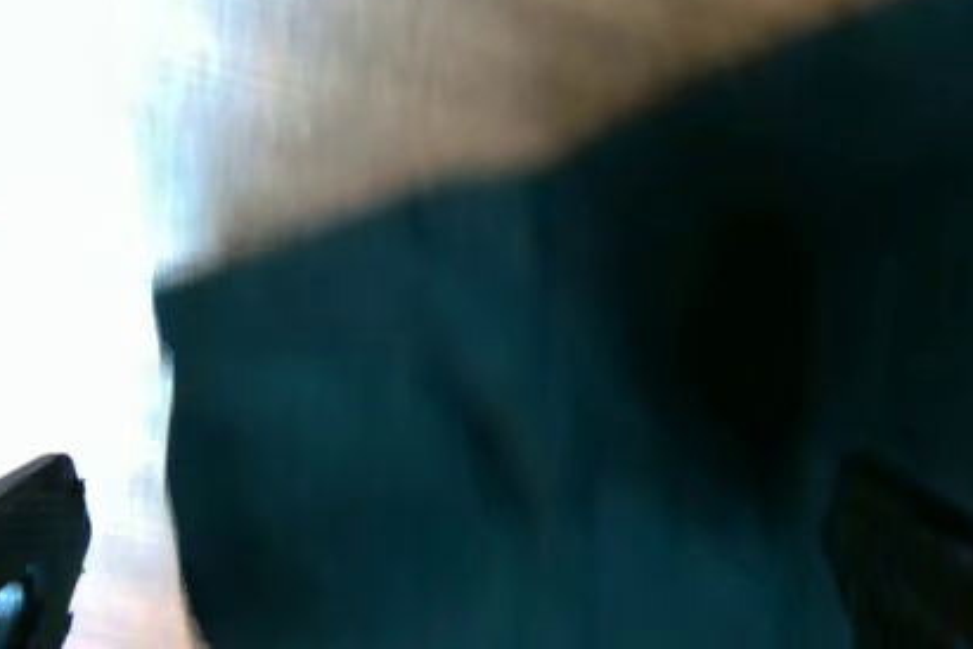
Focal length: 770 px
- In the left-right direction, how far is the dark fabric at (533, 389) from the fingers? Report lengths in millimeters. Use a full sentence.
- Centering the tool tip on the dark fabric at (533, 389) calls for a sideways translation of 11 mm right.
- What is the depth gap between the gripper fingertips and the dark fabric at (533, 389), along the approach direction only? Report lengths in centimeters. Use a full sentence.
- Along the gripper's pointing direction, the dark fabric at (533, 389) lies ahead of the fingertips by 2.1 cm.
